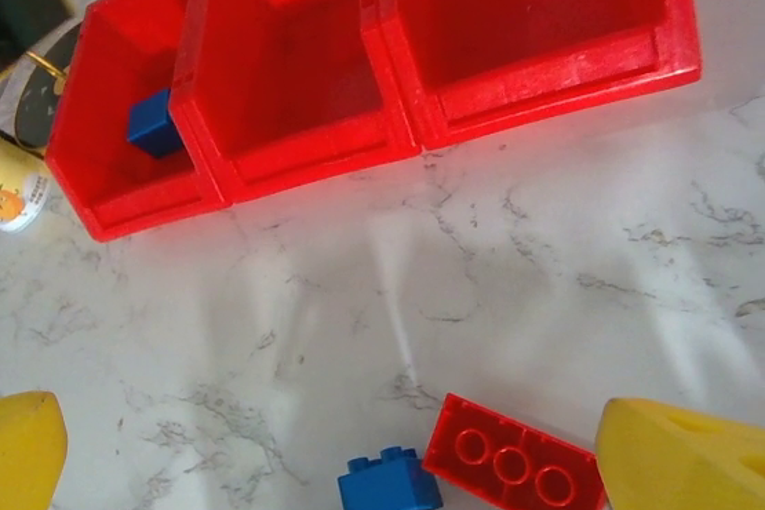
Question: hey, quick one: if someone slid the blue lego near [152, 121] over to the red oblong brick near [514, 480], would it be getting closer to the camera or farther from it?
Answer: Closer

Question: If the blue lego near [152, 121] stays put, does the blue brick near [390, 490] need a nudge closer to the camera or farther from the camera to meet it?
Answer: Farther

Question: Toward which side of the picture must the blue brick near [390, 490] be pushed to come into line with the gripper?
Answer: Left

